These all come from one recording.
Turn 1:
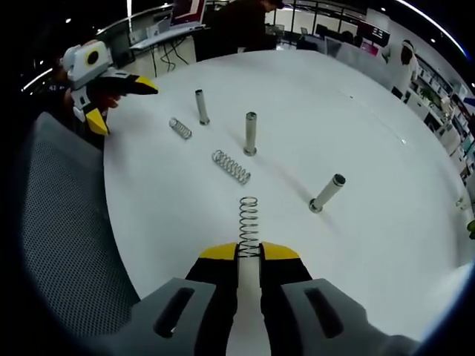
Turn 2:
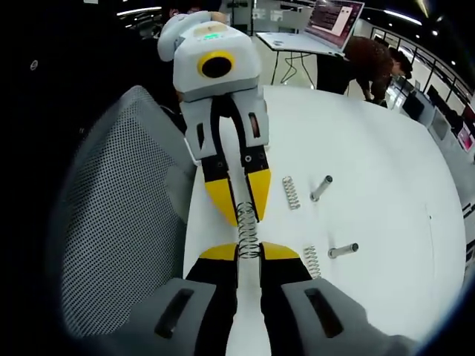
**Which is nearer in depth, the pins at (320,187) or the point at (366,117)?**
The pins at (320,187).

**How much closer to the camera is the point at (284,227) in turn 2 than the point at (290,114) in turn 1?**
0.045 metres.

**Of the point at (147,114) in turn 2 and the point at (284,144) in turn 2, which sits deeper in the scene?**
The point at (284,144) in turn 2.

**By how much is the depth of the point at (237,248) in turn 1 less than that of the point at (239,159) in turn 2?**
0.183 metres.

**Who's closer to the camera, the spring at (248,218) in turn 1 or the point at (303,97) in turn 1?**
The spring at (248,218) in turn 1.

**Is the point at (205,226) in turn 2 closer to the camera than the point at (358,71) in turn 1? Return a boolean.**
True

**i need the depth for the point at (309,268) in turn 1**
~0.126 metres.

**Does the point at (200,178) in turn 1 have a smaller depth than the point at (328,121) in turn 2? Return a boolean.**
True

